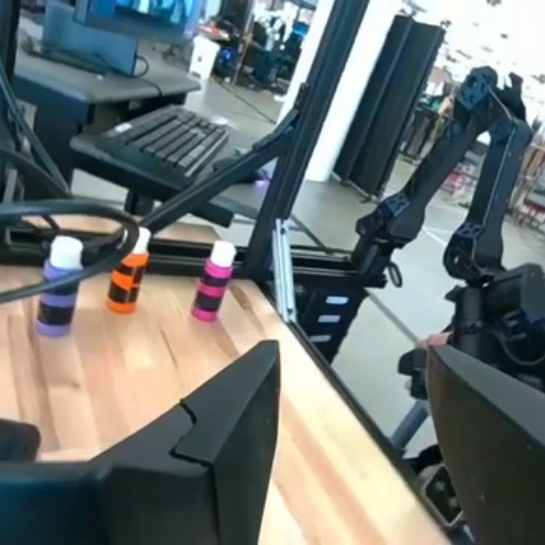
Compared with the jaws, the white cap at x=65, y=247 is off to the left.
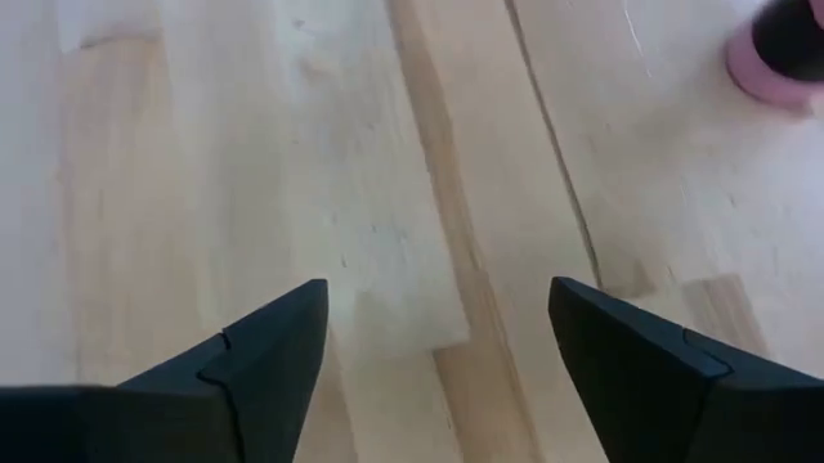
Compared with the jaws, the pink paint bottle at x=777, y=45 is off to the right.
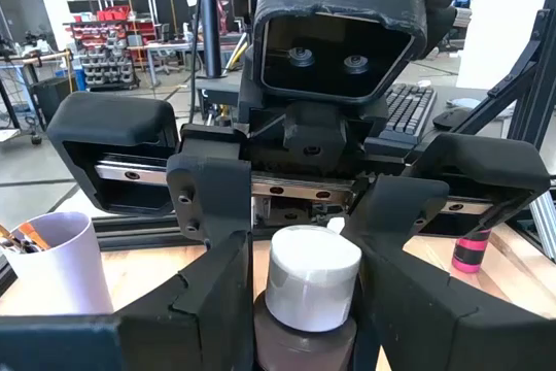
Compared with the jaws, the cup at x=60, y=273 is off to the left.
